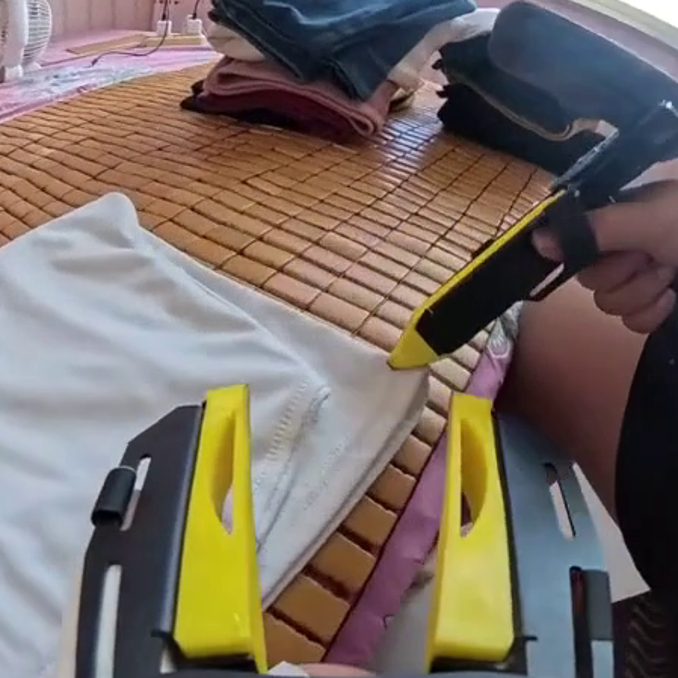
The picture puts the bamboo mat at [307, 206] at a depth of 38 cm.
In camera coordinates, pixel [588, 391] has a depth of 27 cm.
Pixel [671, 360] and the bamboo mat at [307, 206] are 31 cm apart.
In the real scene, pixel [411, 260] and pixel [109, 98] are separated by 63 cm, point to point.
